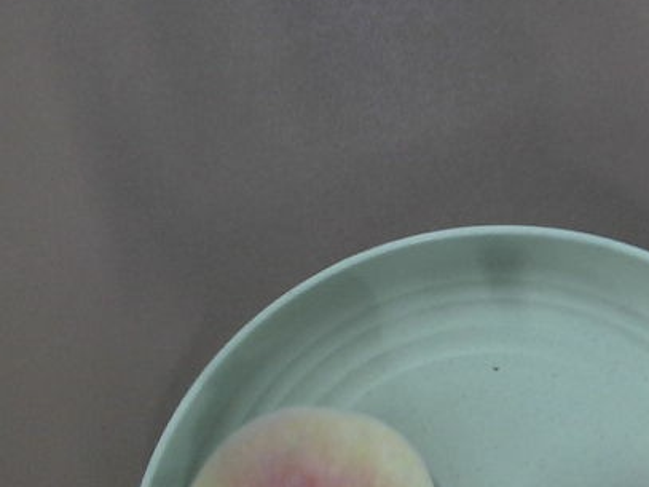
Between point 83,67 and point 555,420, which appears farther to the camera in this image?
point 83,67

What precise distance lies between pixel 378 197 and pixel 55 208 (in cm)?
11.1

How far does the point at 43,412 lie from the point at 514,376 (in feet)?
0.51

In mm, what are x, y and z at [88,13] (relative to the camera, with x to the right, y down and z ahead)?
(-81, -79, 257)

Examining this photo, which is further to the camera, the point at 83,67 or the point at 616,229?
the point at 83,67

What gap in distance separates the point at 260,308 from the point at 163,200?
0.05 m

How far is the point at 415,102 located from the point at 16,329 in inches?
6.09

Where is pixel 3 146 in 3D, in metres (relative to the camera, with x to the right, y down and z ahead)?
(-0.110, -0.034, 0.261)

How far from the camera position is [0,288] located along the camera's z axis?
261 millimetres

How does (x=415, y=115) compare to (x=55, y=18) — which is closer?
(x=415, y=115)

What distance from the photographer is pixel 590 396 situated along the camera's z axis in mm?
223

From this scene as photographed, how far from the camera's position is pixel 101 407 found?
25.4cm

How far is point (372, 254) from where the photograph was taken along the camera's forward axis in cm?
22.1

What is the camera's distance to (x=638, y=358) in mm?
220

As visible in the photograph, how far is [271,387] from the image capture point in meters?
0.23

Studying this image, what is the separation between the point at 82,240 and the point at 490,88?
0.15 meters

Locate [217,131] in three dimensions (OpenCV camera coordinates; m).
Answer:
(-0.036, -0.038, 0.249)

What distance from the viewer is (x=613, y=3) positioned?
22.9 cm

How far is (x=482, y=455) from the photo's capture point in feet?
0.75

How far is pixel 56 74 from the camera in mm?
259
